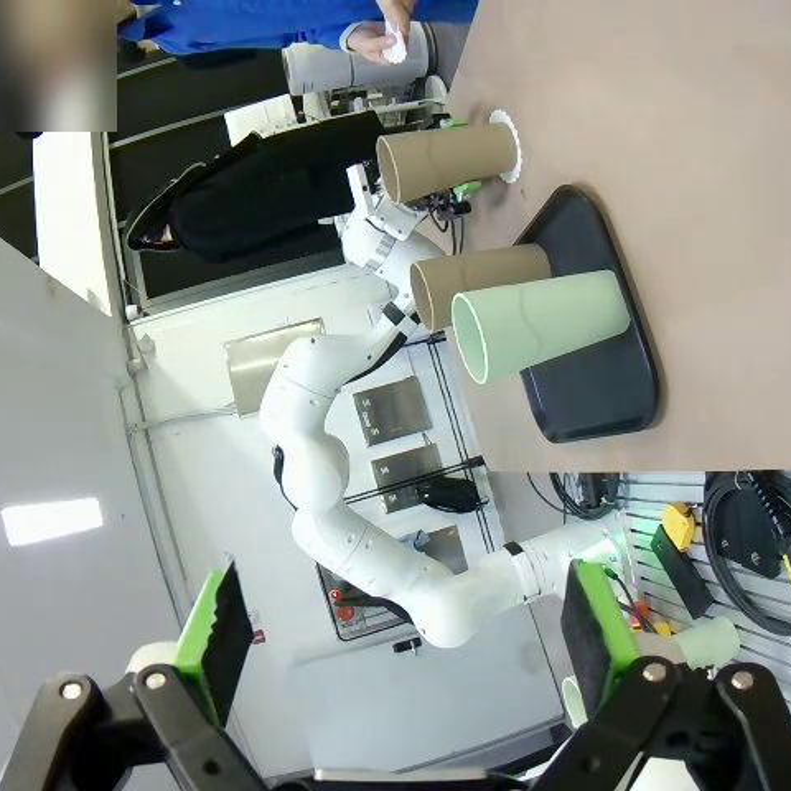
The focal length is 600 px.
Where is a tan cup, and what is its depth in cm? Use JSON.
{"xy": [439, 279], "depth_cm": 65.4}
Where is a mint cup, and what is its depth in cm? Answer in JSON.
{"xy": [511, 328], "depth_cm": 51.1}
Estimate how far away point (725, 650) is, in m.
0.683
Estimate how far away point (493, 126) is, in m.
0.676
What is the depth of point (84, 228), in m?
3.850
